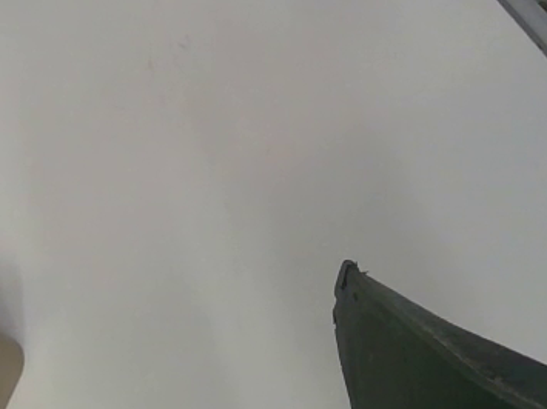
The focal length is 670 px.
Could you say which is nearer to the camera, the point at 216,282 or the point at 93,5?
the point at 216,282

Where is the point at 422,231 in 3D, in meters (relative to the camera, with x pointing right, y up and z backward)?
(0.087, -0.016, -0.419)

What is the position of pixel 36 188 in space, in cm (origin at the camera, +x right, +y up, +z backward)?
(-18.7, 1.3, -50.3)

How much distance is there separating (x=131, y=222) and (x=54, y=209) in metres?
0.069

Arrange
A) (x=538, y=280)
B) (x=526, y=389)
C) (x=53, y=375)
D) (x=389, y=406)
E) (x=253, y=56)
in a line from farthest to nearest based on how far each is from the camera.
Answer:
(x=253, y=56), (x=53, y=375), (x=538, y=280), (x=389, y=406), (x=526, y=389)

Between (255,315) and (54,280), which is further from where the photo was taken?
(54,280)

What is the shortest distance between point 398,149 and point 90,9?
32.3 cm

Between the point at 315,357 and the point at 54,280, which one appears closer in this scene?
the point at 315,357

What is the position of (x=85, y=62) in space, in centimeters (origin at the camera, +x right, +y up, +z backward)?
(-16.4, 12.5, -56.2)

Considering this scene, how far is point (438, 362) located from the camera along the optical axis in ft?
0.326

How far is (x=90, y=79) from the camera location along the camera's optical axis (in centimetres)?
55.1

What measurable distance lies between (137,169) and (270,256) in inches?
5.09

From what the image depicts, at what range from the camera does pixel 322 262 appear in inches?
16.63

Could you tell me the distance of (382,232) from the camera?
0.424 meters

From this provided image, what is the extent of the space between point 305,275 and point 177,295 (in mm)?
84

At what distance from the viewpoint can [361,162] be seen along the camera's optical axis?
0.453m

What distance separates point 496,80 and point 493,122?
3.4cm

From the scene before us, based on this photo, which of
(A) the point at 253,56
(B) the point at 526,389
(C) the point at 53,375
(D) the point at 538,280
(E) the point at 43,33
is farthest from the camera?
(E) the point at 43,33

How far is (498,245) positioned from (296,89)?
7.03 inches

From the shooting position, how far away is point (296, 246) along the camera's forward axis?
0.432 metres

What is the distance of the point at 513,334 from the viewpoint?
14.92 inches

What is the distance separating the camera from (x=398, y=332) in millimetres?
115

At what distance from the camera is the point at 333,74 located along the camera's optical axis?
494 millimetres
